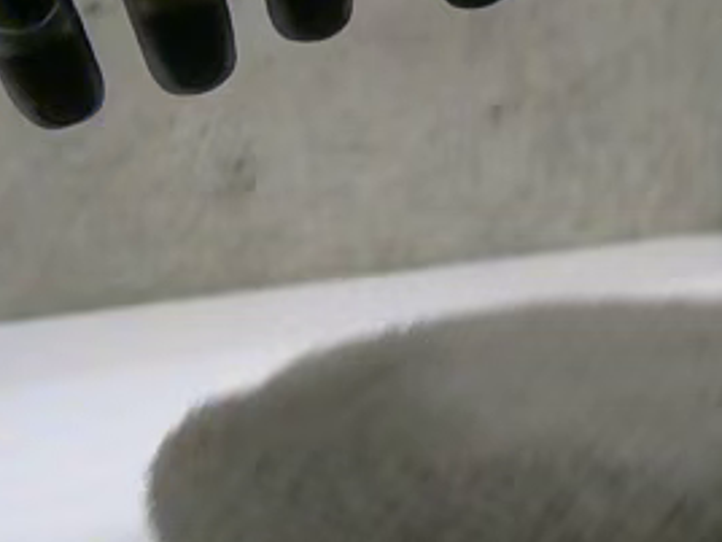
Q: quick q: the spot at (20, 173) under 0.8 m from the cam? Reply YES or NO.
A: YES
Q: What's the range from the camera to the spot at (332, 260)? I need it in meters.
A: 0.719 m
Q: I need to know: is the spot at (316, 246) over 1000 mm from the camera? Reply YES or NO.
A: NO
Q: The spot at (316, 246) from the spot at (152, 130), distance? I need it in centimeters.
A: 12.6 cm
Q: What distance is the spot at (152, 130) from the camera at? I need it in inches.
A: 25.8 in
